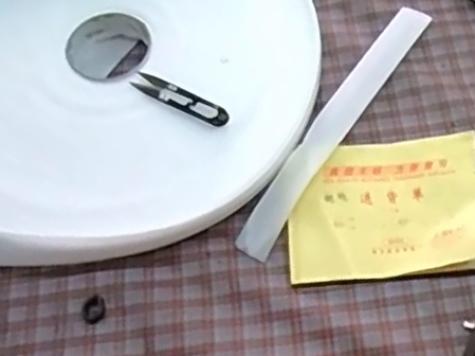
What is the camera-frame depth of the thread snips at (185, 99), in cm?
63.1
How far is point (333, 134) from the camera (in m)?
0.642
